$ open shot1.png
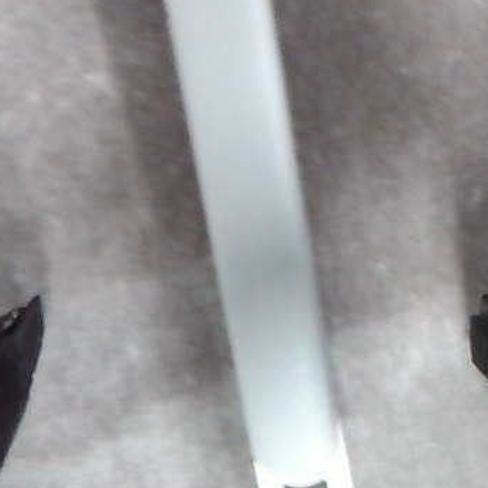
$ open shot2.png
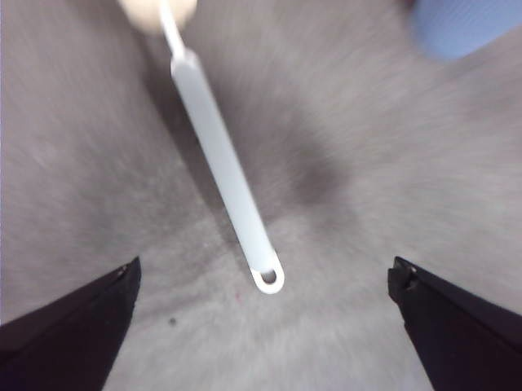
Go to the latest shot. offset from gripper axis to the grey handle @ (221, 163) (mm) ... left by 31 and up by 5
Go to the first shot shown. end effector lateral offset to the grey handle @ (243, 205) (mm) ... left by 3
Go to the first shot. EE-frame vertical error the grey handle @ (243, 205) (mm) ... up by 26
